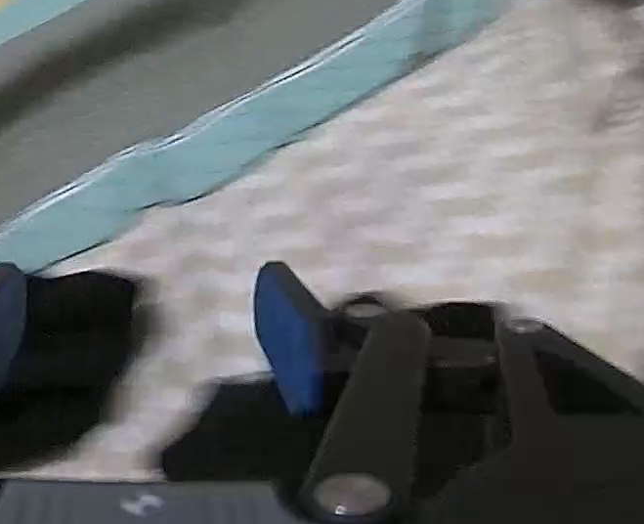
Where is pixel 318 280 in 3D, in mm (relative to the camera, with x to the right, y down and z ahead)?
(-2, 8, 332)

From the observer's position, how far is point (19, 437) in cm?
31.7

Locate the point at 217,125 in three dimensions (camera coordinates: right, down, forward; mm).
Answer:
(-68, -89, 472)

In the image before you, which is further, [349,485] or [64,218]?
[64,218]

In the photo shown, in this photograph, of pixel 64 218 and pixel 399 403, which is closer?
pixel 399 403

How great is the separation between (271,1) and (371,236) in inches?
12.54

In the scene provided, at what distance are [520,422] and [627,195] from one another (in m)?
0.239

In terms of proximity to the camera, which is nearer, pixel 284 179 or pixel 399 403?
pixel 399 403

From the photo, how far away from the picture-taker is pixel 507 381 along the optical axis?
8.5 centimetres

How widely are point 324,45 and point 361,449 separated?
0.453 metres

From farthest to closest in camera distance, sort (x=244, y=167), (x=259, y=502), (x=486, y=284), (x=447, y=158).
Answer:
(x=244, y=167) > (x=447, y=158) > (x=486, y=284) > (x=259, y=502)

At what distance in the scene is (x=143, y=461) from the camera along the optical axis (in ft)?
0.946

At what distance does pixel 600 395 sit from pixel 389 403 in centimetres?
2.7

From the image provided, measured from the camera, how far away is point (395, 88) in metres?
0.418

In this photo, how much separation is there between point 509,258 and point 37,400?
0.722ft

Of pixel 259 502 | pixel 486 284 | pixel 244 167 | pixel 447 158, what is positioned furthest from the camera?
pixel 244 167

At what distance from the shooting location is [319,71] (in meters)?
0.473

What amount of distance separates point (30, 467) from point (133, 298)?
0.104m

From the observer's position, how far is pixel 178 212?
41.5cm

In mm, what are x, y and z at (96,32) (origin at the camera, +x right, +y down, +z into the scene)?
(-199, -203, 611)

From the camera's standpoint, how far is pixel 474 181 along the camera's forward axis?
13.08 inches

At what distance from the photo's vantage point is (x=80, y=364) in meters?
0.335

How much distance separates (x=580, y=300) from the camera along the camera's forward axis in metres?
0.263
